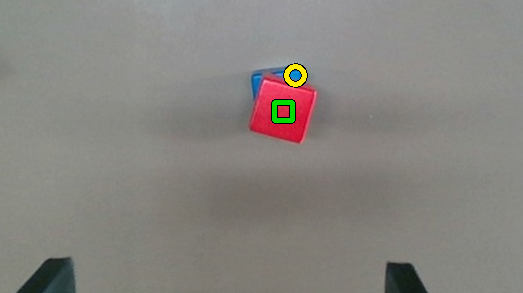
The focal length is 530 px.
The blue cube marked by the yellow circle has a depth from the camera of fifty-one centimetres.
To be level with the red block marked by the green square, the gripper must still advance thirty centimetres.
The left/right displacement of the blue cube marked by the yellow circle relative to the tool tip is four centimetres right.
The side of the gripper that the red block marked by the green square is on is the right.
